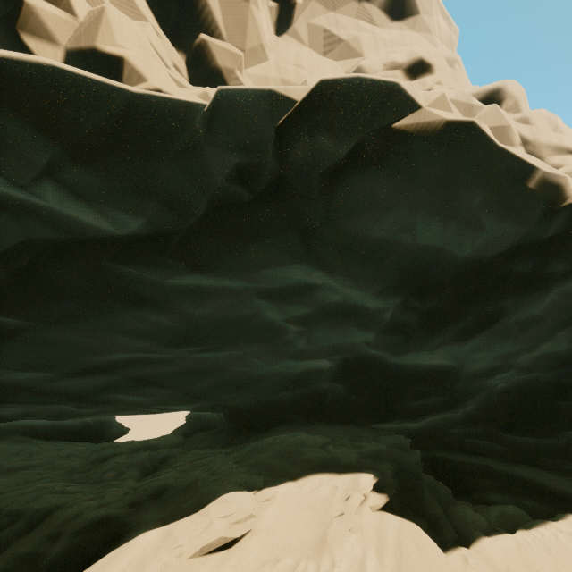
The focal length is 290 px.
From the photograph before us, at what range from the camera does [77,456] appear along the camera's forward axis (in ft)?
32.7

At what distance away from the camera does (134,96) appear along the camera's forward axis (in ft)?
10.5

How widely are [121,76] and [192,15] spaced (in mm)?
6252

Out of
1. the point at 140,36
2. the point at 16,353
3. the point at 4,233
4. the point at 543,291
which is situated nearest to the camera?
the point at 4,233

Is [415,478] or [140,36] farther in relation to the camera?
[140,36]

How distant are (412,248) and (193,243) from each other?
4.24 metres

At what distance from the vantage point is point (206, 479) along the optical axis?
232 inches

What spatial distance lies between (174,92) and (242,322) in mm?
7570

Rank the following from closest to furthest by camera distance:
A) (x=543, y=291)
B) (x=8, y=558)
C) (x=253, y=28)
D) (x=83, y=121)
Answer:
(x=83, y=121) → (x=8, y=558) → (x=543, y=291) → (x=253, y=28)

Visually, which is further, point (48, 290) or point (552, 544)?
point (552, 544)

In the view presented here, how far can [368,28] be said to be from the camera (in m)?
18.2

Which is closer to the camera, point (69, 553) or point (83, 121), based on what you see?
point (83, 121)

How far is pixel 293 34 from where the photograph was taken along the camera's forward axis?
17000 millimetres

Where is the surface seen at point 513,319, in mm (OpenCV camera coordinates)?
(5760, 849, 7242)

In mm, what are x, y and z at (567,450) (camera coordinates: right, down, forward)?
(11540, 6733, 11742)

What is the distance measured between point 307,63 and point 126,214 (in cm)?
1699

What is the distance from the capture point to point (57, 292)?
461 cm

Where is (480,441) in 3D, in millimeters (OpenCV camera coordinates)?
(9043, 7255, 13305)

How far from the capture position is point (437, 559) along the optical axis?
4.68 m

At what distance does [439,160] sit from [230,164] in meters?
3.17

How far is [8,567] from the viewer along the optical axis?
4.27m

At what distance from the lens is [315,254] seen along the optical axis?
4922mm

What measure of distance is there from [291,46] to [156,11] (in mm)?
8106
